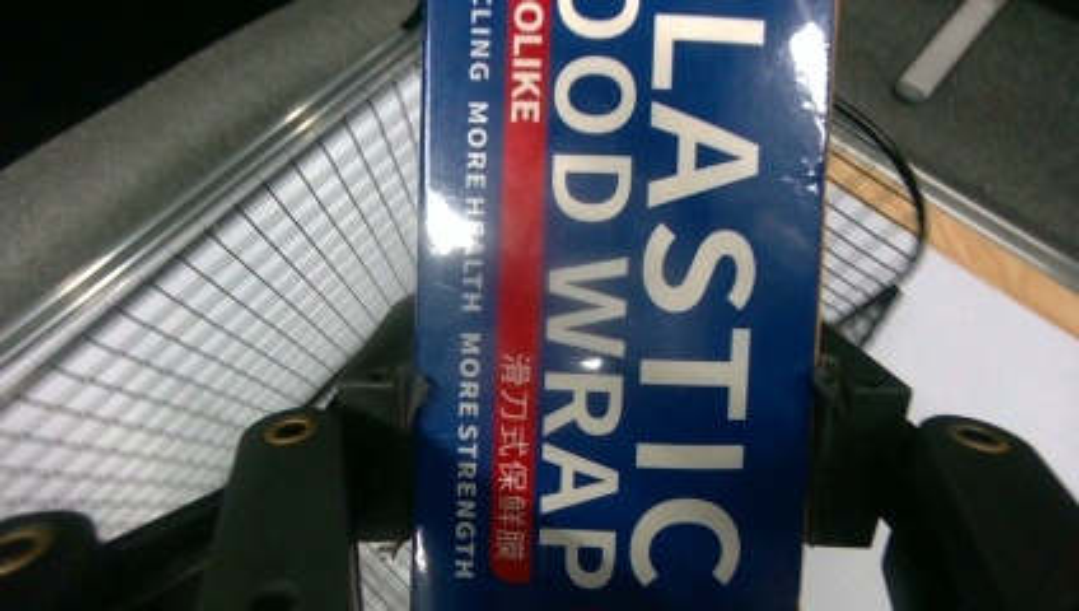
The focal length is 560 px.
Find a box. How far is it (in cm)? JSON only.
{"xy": [627, 113], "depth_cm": 6.0}
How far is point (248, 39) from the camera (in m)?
1.12
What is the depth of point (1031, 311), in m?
0.35
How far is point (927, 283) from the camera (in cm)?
35.2
